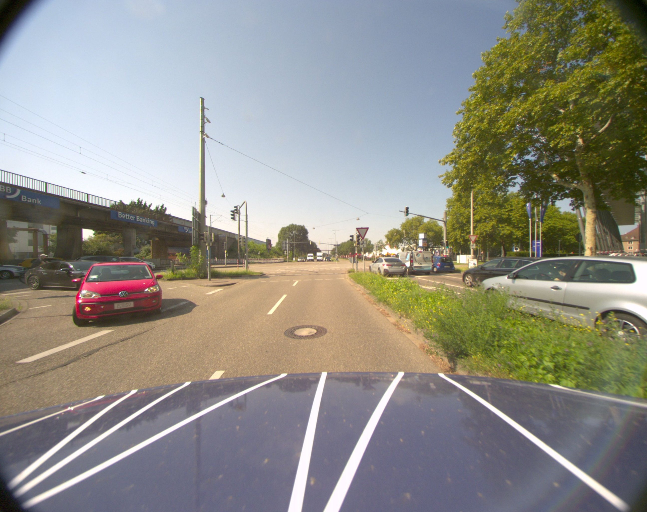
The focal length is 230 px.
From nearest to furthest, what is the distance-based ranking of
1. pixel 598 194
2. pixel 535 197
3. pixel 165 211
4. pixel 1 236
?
pixel 598 194 < pixel 535 197 < pixel 1 236 < pixel 165 211

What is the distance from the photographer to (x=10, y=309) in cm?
679

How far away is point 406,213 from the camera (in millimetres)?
20987

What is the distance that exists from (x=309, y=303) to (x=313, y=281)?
274 inches

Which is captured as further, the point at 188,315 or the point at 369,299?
the point at 369,299

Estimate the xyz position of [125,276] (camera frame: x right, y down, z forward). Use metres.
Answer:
(-6.17, 0.56, 7.03)

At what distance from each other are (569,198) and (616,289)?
55.7ft

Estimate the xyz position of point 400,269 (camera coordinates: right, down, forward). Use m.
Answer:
(5.05, 0.72, 15.10)

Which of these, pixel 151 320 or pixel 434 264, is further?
pixel 434 264

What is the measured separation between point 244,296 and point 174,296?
322 cm

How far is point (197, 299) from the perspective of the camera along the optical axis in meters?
9.19

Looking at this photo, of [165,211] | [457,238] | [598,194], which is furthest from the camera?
[165,211]

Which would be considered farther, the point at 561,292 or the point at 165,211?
the point at 165,211

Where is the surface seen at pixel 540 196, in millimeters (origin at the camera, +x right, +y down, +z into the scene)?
(16413, -4708, 17305)

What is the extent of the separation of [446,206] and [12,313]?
53364 mm

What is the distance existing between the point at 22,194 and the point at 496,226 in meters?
56.7

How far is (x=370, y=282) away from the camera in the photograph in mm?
10758

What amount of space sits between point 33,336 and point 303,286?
8875 millimetres

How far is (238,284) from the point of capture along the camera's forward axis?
13490 mm

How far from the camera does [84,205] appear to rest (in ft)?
68.3

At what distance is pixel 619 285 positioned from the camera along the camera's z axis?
420cm

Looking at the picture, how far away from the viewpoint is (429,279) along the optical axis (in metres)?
15.6

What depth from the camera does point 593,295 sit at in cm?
374
